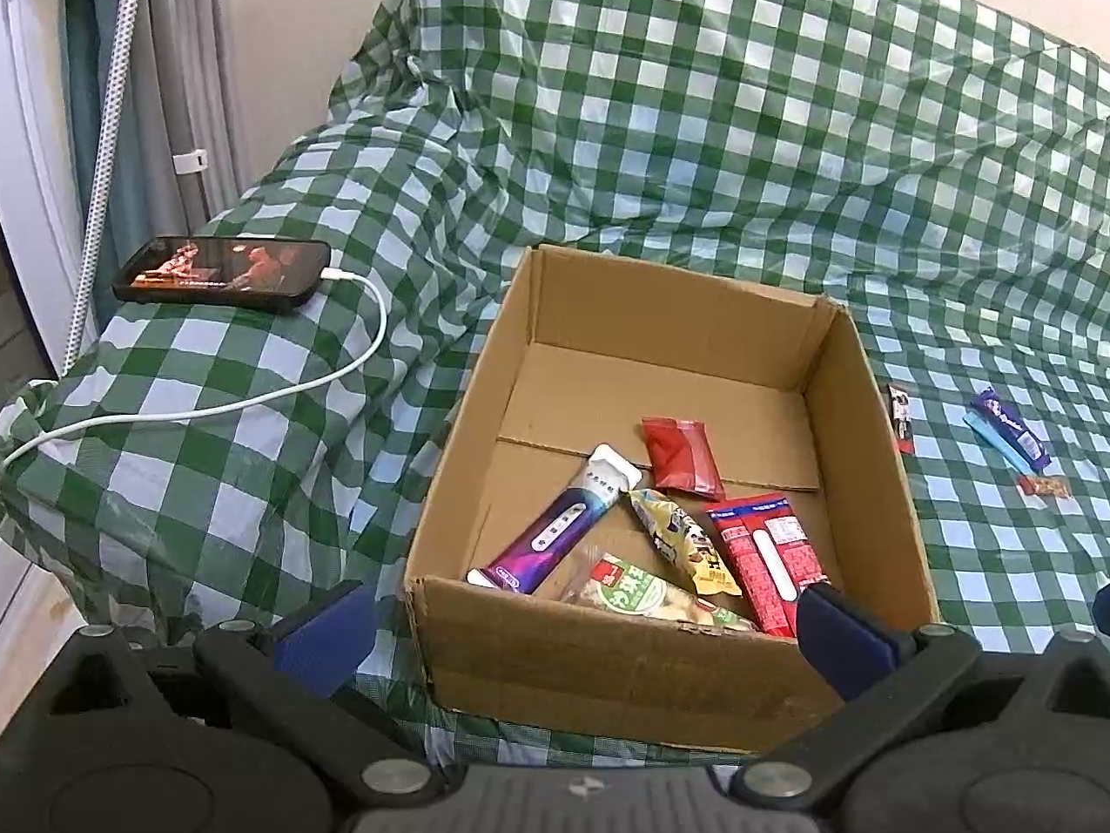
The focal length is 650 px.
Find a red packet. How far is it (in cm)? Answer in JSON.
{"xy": [683, 463], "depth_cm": 48.3}
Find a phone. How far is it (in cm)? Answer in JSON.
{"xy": [272, 274], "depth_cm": 39.1}
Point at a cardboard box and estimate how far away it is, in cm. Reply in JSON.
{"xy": [596, 342], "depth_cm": 58.3}
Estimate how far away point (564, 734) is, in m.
0.370
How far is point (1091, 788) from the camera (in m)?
0.045
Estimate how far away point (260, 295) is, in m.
0.376
